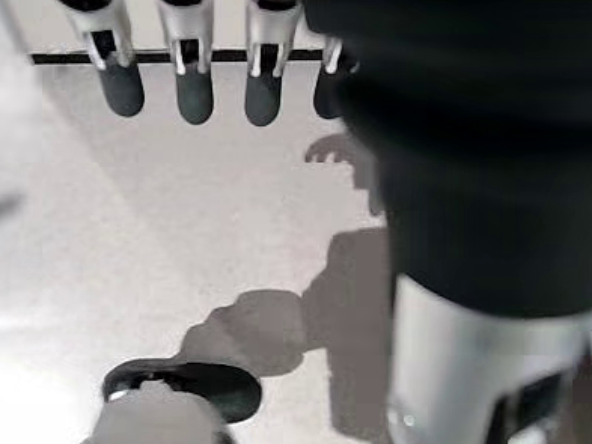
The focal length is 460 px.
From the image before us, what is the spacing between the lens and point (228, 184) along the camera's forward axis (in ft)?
2.144

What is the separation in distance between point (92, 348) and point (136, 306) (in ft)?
0.243

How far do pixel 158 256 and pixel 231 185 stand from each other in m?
0.146

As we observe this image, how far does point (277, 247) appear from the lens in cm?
63.9

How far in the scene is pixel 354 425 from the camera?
1.894 feet

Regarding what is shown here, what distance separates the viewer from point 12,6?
54.8 cm

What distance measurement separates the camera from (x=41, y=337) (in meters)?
0.517

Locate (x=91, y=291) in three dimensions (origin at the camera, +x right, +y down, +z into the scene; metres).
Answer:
(-0.262, 0.088, 0.552)

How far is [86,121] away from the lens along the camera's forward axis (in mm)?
630

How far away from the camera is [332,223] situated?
672mm

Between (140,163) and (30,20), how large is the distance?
21.4cm

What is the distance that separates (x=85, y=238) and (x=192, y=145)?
0.661ft

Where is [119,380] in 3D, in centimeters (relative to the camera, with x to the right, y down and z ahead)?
(-20.6, 18.5, 50.1)

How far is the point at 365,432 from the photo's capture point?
1.894 feet

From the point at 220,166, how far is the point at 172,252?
146mm

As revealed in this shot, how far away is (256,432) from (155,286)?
225 mm

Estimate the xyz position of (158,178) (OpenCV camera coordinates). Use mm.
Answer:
(-191, -61, 628)

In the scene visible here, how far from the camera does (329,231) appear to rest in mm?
666
